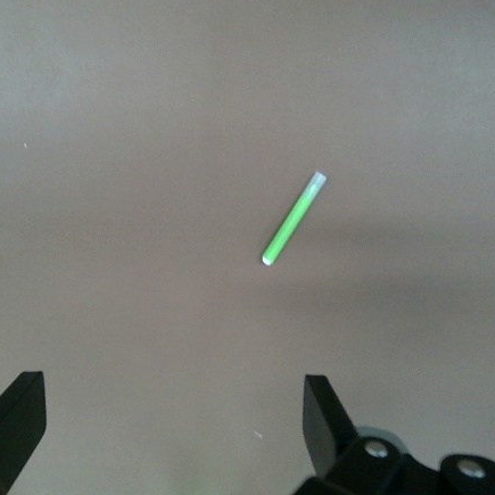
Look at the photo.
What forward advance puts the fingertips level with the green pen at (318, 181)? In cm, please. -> It's 38.9 cm.
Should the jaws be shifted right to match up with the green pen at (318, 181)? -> Yes.
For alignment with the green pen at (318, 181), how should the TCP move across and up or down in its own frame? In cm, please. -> Go 14.9 cm right and 6.7 cm up.
